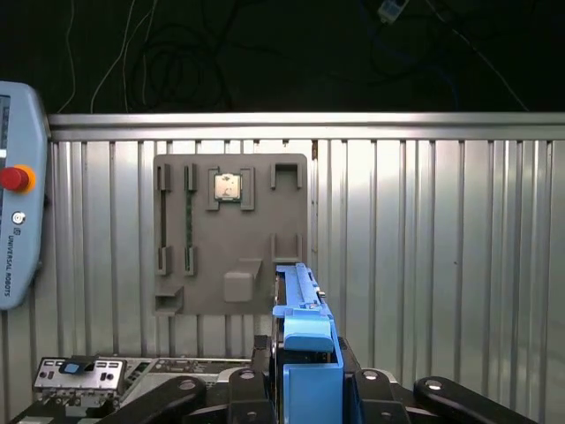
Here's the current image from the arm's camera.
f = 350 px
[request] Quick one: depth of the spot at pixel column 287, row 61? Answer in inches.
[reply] approx. 51.2 inches
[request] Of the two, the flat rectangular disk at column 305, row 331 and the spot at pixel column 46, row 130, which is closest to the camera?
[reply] the flat rectangular disk at column 305, row 331
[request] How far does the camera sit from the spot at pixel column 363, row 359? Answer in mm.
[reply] approx. 484 millimetres
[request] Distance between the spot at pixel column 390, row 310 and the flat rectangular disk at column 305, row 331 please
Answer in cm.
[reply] approx. 39.4 centimetres
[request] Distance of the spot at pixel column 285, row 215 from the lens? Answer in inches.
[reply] approx. 18.6 inches
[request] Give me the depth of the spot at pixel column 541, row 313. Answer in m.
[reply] approx. 0.479 metres
